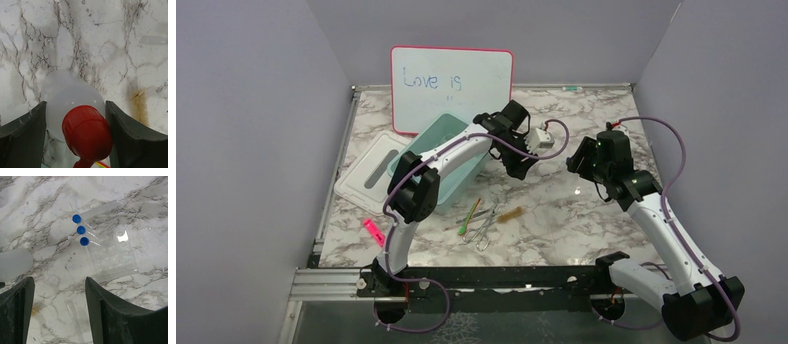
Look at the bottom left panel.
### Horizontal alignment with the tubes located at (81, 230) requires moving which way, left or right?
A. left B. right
B. right

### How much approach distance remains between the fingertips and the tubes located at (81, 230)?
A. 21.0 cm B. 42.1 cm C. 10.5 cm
C. 10.5 cm

